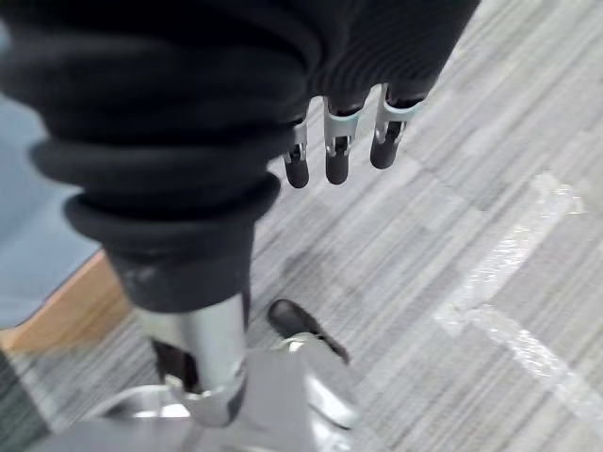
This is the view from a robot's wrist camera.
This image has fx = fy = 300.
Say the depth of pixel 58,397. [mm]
It's 532 millimeters away.
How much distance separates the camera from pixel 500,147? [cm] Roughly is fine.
Roughly 60 centimeters from the viewpoint.
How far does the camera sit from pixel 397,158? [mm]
I'd estimate 613 millimeters.
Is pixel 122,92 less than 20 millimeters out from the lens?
No.
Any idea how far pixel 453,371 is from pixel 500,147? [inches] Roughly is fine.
Just about 18 inches.
